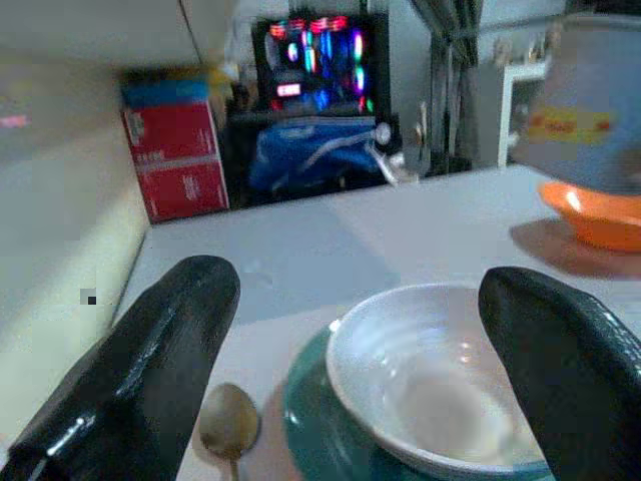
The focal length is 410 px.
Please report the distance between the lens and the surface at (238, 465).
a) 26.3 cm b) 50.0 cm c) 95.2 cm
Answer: a)
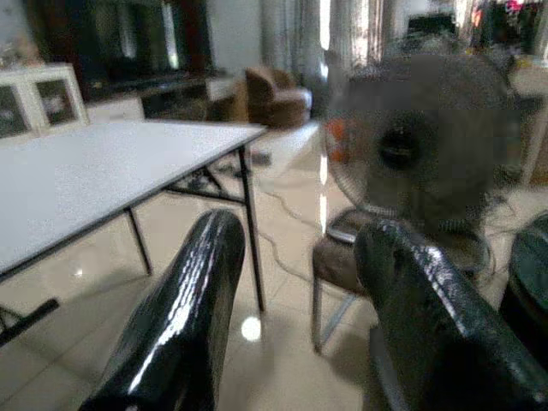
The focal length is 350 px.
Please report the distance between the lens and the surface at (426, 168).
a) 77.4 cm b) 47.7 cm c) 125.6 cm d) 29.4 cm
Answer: a)
